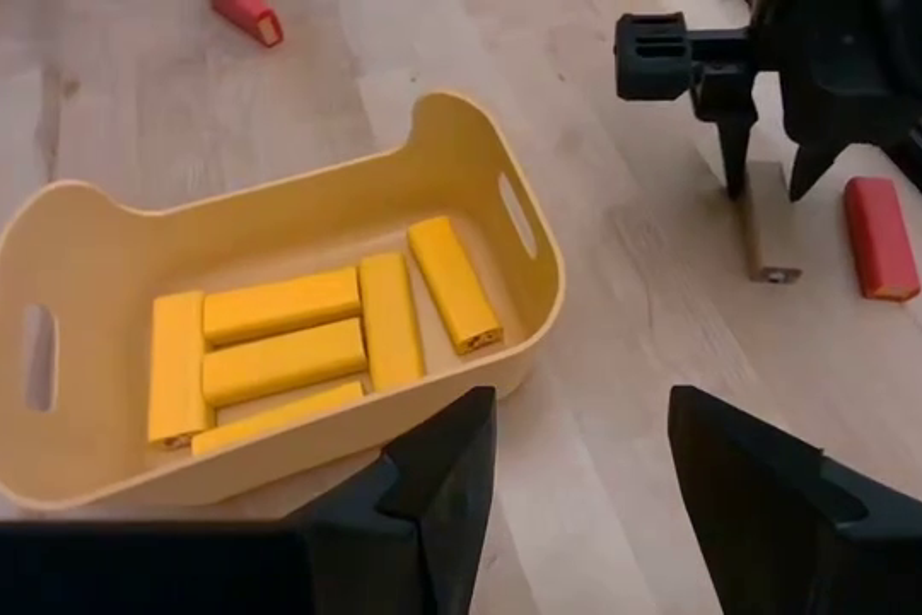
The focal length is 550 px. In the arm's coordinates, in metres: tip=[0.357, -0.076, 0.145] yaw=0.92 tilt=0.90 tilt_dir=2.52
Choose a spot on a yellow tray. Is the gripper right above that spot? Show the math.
Yellow tray: at (94, 255)
Going straight down, the gripper lands at: (572, 531)
Offset right in the picture ≈ -0.208 m
Offset up in the picture ≈ 0.103 m
Picture right, in the arm's axes = (cos(yaw), sin(yaw)) = (cos(0.92), sin(0.92)) = (0.606, 0.796)
Picture up, in the arm's axes = (-sin(yaw), cos(yaw)) = (-0.796, 0.606)
Move = offset right * picture right + offset up * picture up = -0.208 * (0.606, 0.796) + 0.103 * (-0.796, 0.606) = (-0.208, -0.103) m
Target = tip + move = (0.357, -0.076) + (-0.208, -0.103) = (0.149, -0.179) m
Distance to move = sqrt((-0.208)^2 + (-0.103)^2) = 0.232 m
Lined up (within 0.02 m)? 0.232 >= 0.02, so no
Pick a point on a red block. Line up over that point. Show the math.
Red block: at (886, 274)
Going straight down, the gripper lands at: (572, 531)
Offset right in the picture ≈ 0.166 m
Offset up in the picture ≈ 0.122 m
Picture right, in the arm's axes = (cos(yaw), sin(yaw)) = (cos(0.92), sin(0.92)) = (0.606, 0.796)
Picture up, in the arm's axes = (-sin(yaw), cos(yaw)) = (-0.796, 0.606)
Move = offset right * picture right + offset up * picture up = 0.166 * (0.606, 0.796) + 0.122 * (-0.796, 0.606) = (0.003, 0.206) m
Target = tip + move = (0.357, -0.076) + (0.003, 0.206) = (0.360, 0.130) m
Distance to move = sqrt(0.003^2 + 0.206^2) = 0.206 m
Lined up before the move (within 0.02 m)? 0.206 >= 0.02, so no
